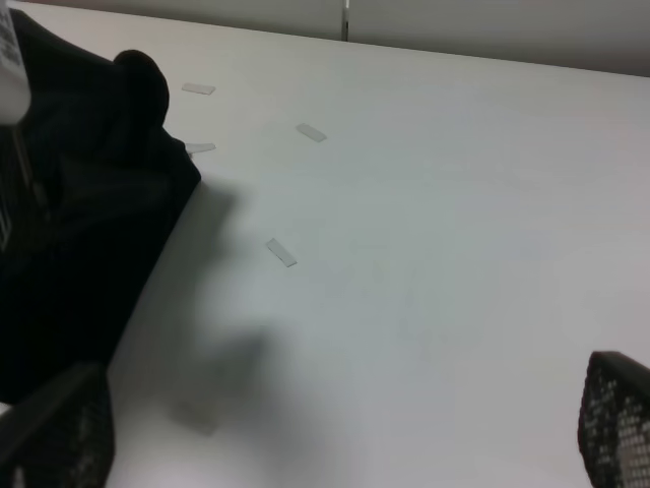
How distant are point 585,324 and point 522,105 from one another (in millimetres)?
252

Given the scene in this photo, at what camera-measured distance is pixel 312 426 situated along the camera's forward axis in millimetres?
367

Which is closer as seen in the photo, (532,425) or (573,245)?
(532,425)

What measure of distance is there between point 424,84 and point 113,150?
333 millimetres

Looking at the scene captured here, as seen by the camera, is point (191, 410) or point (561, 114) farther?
point (561, 114)

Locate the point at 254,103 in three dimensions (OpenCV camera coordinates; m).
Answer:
(-0.069, -0.135, 0.591)

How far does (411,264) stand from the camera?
45.4cm

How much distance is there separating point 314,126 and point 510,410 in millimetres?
307

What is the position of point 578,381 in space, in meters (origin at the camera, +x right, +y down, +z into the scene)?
(0.156, 0.085, 0.387)

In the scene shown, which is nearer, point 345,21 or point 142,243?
point 142,243

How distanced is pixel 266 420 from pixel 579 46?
50.9 cm

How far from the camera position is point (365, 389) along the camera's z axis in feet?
1.26

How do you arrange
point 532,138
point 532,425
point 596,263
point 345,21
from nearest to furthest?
point 532,425, point 596,263, point 532,138, point 345,21

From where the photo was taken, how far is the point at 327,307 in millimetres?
426

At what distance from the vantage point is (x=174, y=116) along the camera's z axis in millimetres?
576

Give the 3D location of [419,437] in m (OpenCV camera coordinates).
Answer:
(0.054, 0.112, 0.363)

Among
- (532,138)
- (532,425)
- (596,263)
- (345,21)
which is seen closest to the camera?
(532,425)

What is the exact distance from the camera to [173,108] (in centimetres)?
58.5

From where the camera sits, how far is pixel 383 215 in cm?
48.8

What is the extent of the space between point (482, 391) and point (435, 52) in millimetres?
403

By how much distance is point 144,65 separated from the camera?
15.03 inches

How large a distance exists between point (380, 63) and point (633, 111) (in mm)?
245

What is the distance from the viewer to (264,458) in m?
0.35
